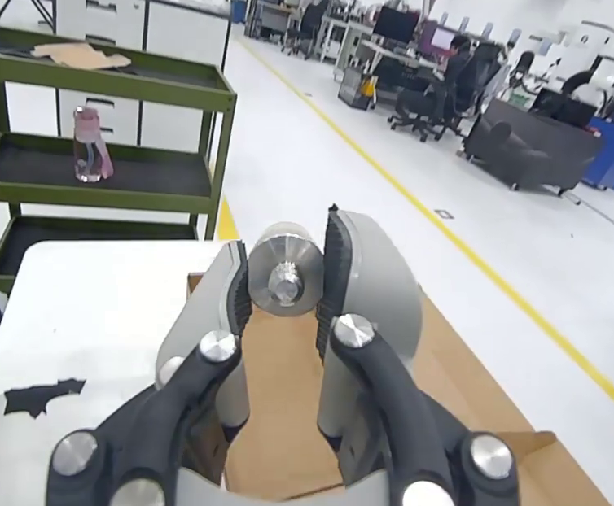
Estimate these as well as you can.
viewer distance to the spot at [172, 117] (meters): 1.89
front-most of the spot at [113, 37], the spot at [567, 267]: spot at [113, 37]
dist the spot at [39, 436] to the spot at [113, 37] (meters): 1.74
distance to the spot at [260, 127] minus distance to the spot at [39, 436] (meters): 2.61
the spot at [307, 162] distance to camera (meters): 2.64
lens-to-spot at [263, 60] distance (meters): 5.05
